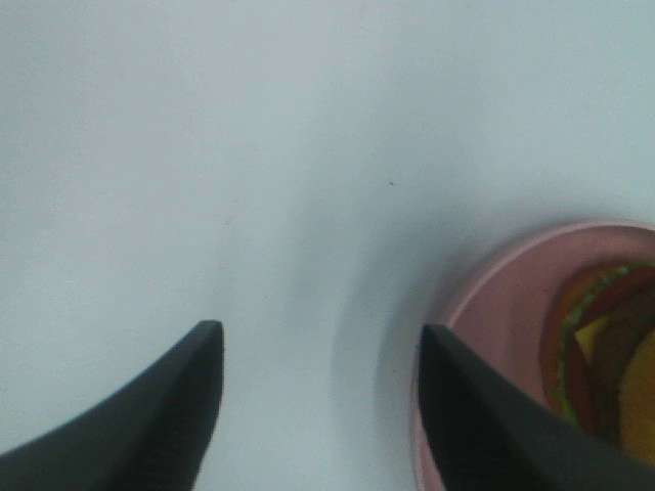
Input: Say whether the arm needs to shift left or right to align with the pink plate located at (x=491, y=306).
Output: right
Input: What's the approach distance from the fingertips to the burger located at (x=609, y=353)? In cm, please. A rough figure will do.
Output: 9
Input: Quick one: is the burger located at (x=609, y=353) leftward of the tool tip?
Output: No.
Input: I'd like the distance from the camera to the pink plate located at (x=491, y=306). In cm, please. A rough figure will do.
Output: 26
